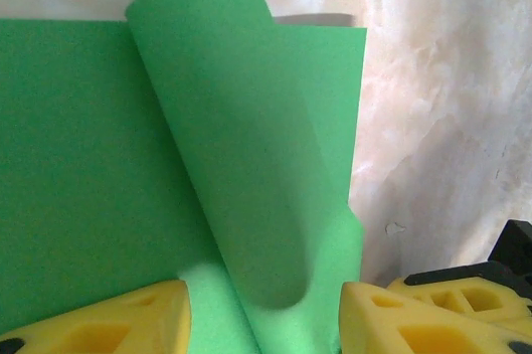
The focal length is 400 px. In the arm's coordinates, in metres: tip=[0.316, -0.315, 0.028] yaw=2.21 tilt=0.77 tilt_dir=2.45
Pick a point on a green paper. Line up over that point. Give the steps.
Green paper: pixel (222, 66)
Spot straight below the gripper: (246, 289)
Gap right in the picture: about -0.007 m
Gap up in the picture: about 0.054 m
Picture right, in the arm's axes = (cos(yaw), sin(yaw)) = (cos(2.21), sin(2.21)) = (-0.597, 0.803)
Picture up, in the arm's axes = (-sin(yaw), cos(yaw)) = (-0.803, -0.597)
Move = gap right * picture right + gap up * picture up = -0.007 * (-0.597, 0.803) + 0.054 * (-0.803, -0.597) = (-0.039, -0.038) m
New position = tip + move = (0.316, -0.315) + (-0.039, -0.038) = (0.277, -0.353) m
Length of the move = sqrt((-0.039)^2 + (-0.038)^2) = 0.054 m
Lined up already (within 0.02 m)? 0.054 >= 0.02, so no
